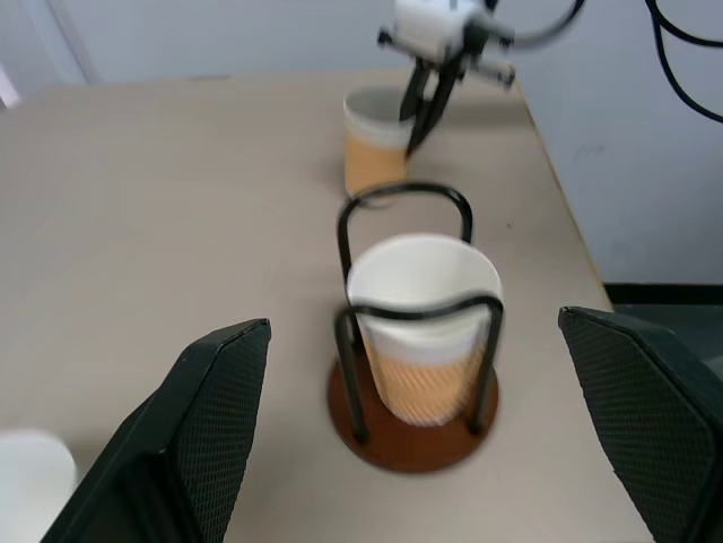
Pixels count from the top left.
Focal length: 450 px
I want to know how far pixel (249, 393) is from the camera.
around 8.8 centimeters

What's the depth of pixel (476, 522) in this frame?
around 22.7 centimeters

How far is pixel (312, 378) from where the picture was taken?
around 27.9 centimeters

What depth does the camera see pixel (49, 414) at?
around 27.9 centimeters

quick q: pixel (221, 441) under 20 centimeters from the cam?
yep

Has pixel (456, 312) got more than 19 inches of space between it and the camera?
nope

